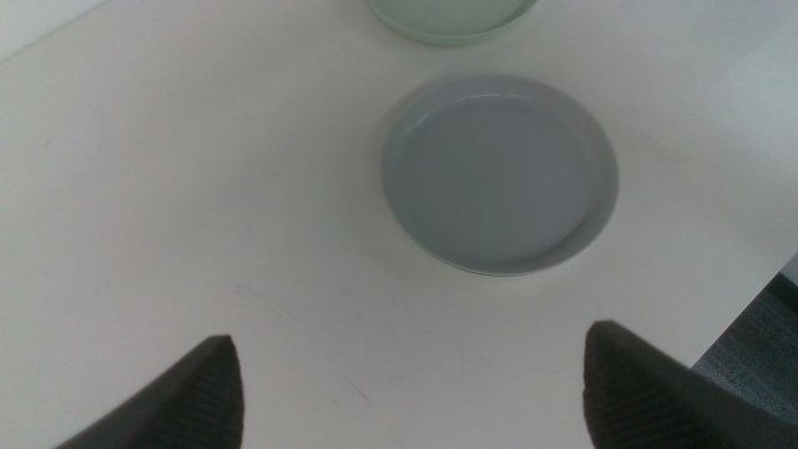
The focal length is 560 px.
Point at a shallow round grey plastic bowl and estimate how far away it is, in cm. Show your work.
Location: (500, 168)
Edge pixels: (383, 175), (617, 175)
Size in the image = 617 - 383 = 234 px
Physical size ≈ 17.9 cm
Depth = focal length × physical size / size in the image = 560 × 17.9 / 234 = 42.8 cm
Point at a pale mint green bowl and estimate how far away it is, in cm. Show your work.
Location: (439, 23)
Edge pixels: (384, 23), (515, 23)
Size in the image = 515 - 384 = 131 px
Physical size ≈ 12.0 cm
Depth = focal length × physical size / size in the image = 560 × 12.0 / 131 = 51.3 cm
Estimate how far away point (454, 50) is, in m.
0.519
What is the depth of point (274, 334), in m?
0.407
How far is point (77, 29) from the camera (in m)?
0.559
